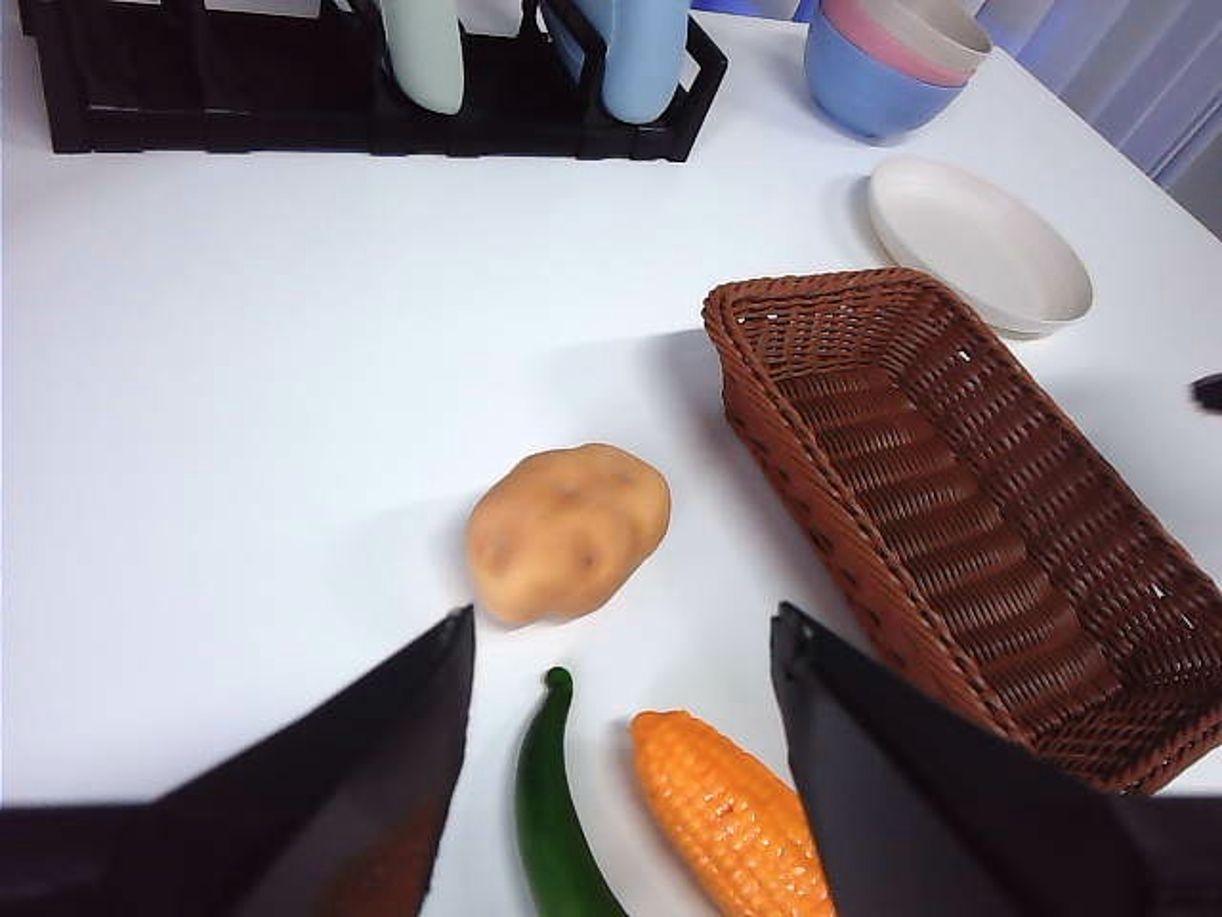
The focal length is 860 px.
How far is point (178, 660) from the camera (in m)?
0.313
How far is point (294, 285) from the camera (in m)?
0.445
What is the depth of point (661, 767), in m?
0.311
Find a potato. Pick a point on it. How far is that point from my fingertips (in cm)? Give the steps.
Where the fingertips would meet: at (624, 635), depth ≈ 13.3 cm
Potato: at (569, 533), depth ≈ 33.0 cm
Forward = object depth − fingertip depth = 33.0 − 13.3 = 19.7 cm
Right of the fingertips ≈ -2.1 cm
Down from the fingertips ≈ 0.1 cm
Straight-line distance = √(forward² + right² + down²) = √(19.7² + (-2.1)² + 0.1²) = 19.8 cm
